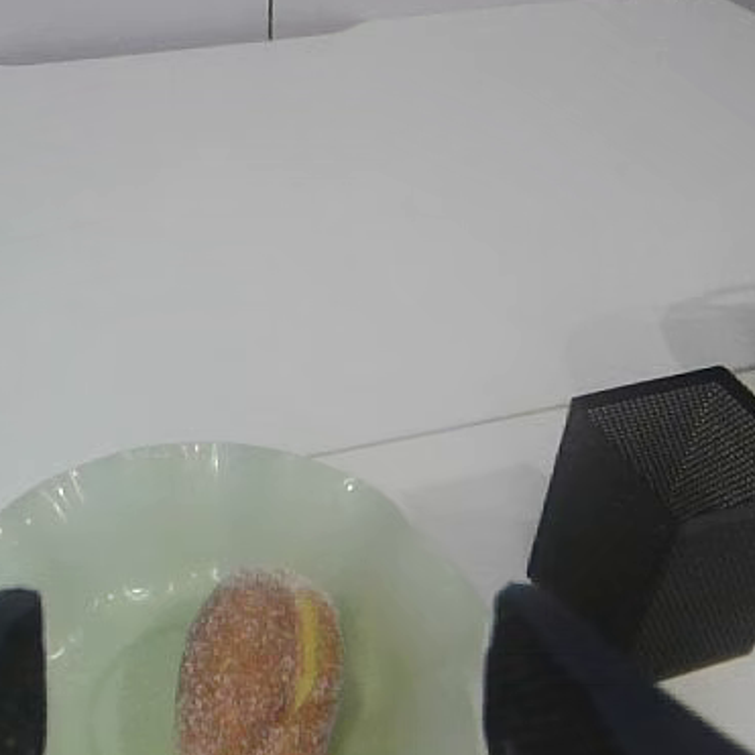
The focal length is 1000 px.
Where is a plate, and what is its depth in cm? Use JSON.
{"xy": [127, 540], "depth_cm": 45.1}
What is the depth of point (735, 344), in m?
0.613
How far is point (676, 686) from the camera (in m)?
0.427
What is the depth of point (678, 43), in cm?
97.9
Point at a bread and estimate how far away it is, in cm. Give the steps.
Location: (261, 656)
Edge pixels: (180, 682), (337, 707)
Apparent span = sqrt((337 - 180)**2 + (707 - 682)**2) = 159 px
Actual span ~ 5.7 cm
Distance from the camera = focal length * actual span / apparent span = 1000 * 5.7 / 159 = 35.8 cm
